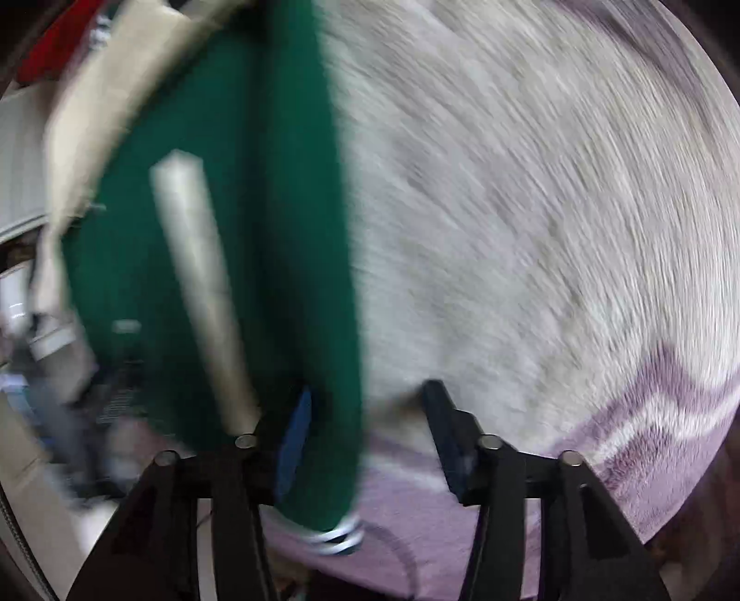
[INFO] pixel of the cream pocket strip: (199,277)
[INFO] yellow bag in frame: NO
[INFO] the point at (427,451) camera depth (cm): 12
